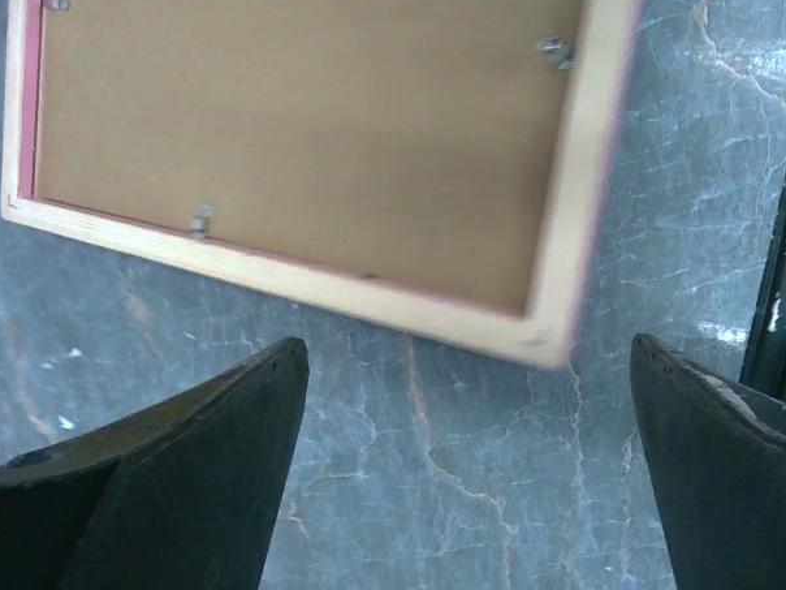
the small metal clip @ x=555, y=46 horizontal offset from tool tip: Right: 35 millimeters.
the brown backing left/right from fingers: Left: 65 millimeters.
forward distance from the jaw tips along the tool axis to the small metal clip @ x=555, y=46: 132 millimeters.
